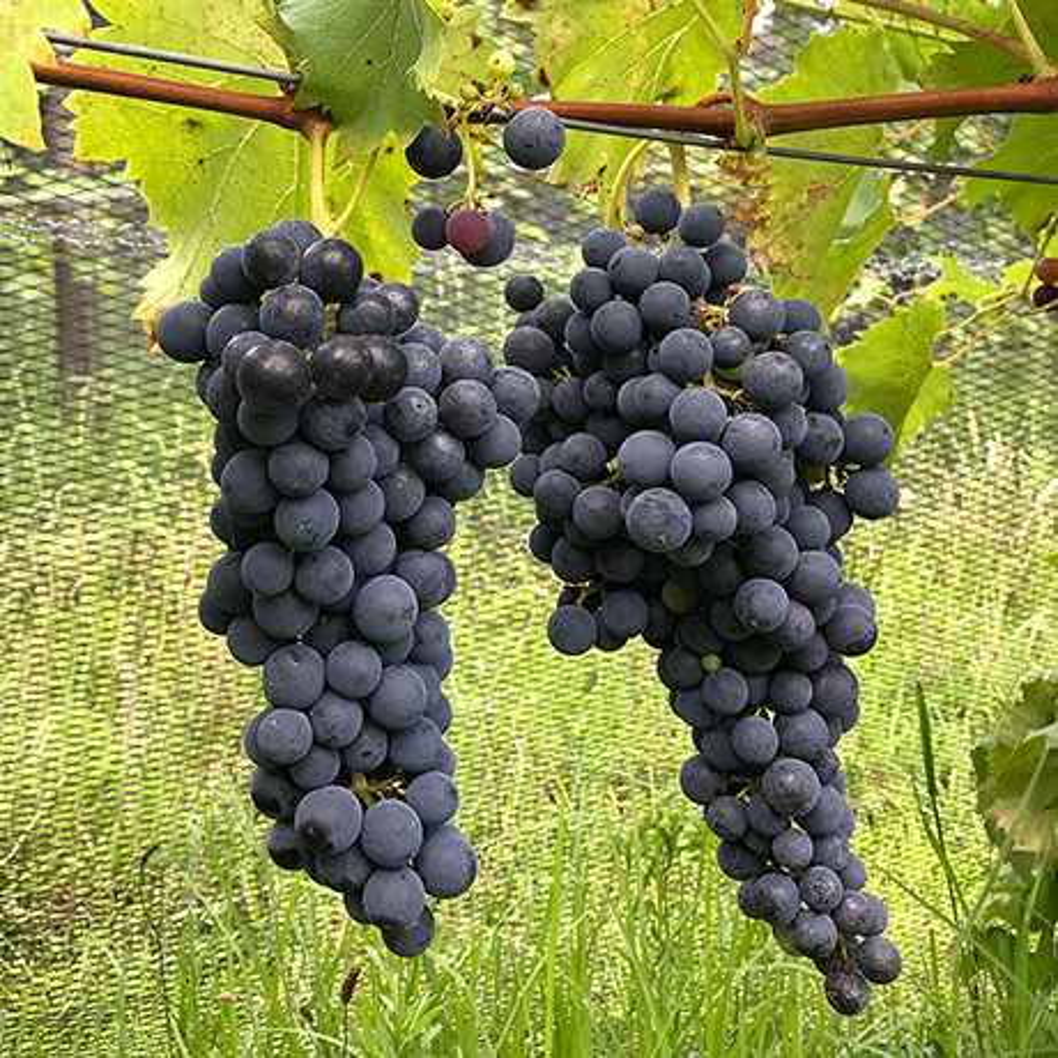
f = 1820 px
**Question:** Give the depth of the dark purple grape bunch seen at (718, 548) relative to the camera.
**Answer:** I'd estimate 460 millimeters.

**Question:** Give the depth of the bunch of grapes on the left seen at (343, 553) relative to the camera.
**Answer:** I'd estimate 403 millimeters.

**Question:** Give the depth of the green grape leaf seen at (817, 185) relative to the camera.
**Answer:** I'd estimate 561 millimeters.

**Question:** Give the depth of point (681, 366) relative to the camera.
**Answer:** I'd estimate 442 millimeters.

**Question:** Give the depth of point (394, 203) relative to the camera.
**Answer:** I'd estimate 517 millimeters.

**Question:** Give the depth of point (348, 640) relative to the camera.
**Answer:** I'd estimate 408 millimeters.

